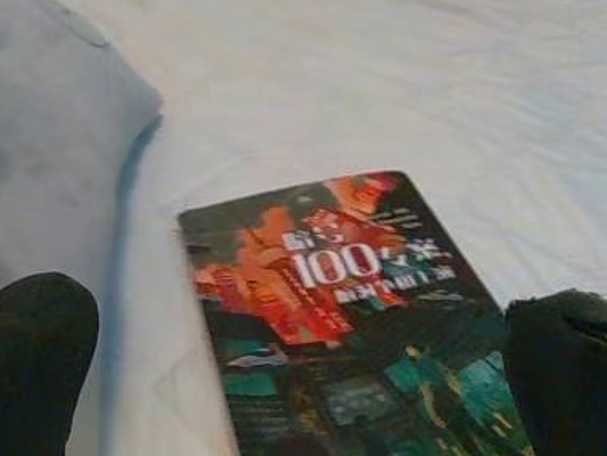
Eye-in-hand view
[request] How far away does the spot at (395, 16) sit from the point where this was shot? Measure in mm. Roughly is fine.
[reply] Approx. 633 millimeters.
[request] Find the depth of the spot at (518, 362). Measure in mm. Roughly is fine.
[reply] Approx. 98 millimeters.
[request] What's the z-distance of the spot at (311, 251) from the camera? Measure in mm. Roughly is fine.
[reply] Approx. 358 millimeters.
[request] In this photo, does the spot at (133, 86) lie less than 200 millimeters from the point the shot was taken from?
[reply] No.
